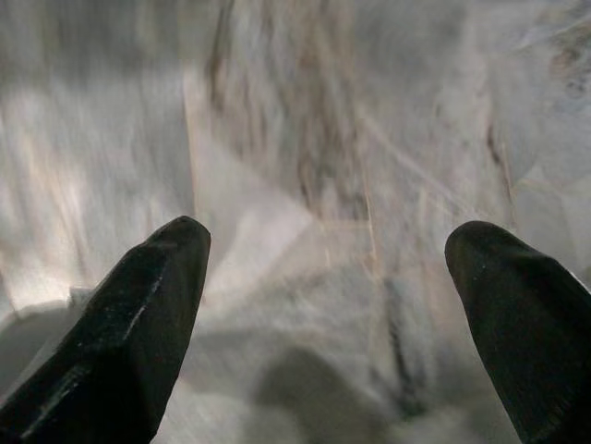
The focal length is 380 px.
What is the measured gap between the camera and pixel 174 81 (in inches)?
25.78

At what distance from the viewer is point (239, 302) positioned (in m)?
0.66

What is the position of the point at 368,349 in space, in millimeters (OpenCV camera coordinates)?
(136, 247, 707)

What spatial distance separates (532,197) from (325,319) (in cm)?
55.0

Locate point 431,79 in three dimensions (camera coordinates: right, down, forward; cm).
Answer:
(29.0, -30.0, 80.1)

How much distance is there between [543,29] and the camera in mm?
894

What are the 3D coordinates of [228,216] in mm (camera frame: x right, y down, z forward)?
(-121, -3, 659)

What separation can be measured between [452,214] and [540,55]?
47.2 centimetres

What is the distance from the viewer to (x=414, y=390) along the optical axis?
2.383 ft

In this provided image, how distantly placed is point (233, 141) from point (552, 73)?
2.573 ft

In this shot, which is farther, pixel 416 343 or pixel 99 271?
pixel 416 343

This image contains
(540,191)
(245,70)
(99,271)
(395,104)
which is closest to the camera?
(99,271)

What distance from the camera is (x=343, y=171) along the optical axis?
0.71m

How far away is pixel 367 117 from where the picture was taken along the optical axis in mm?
735

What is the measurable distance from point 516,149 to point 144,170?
2.580 feet

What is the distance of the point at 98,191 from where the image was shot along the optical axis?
616mm

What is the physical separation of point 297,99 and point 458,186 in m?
0.38

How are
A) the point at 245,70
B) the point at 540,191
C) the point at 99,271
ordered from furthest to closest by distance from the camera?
the point at 540,191 > the point at 245,70 > the point at 99,271

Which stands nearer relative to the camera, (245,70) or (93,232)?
(93,232)

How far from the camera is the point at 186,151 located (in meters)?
0.65

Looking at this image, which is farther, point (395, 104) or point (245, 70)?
point (395, 104)

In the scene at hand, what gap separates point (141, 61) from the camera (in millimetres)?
646

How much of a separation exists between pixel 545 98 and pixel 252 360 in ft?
2.88
